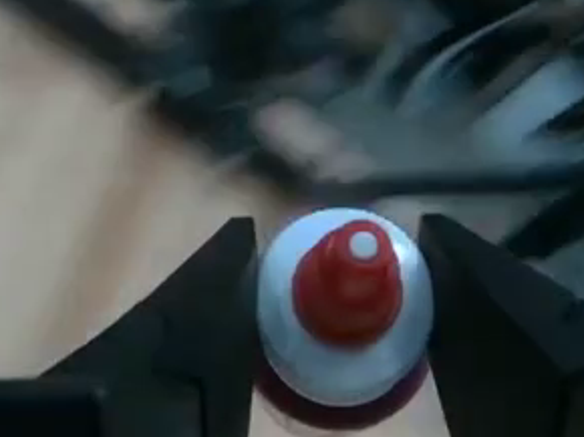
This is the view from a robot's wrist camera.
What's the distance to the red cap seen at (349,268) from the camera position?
The camera is 3.5 in from the red cap seen at (349,268).
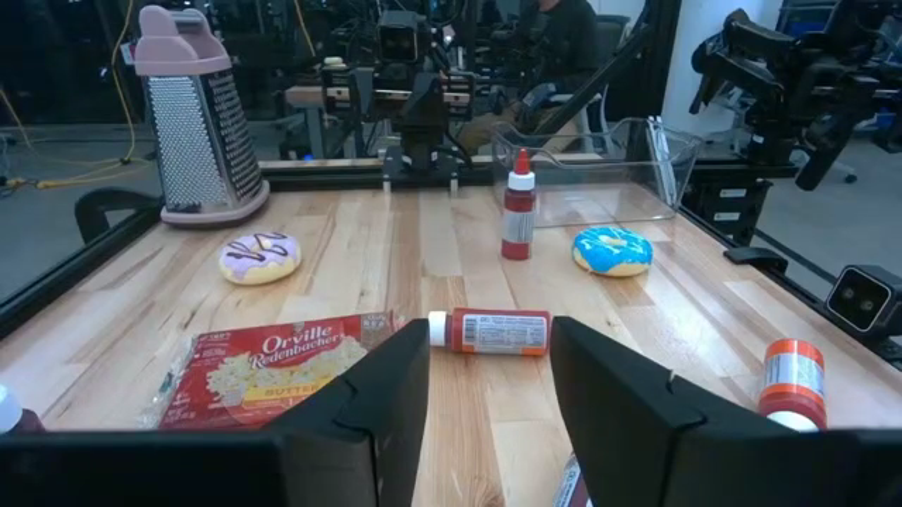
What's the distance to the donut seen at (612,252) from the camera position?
The camera is 18.7 in from the donut seen at (612,252).
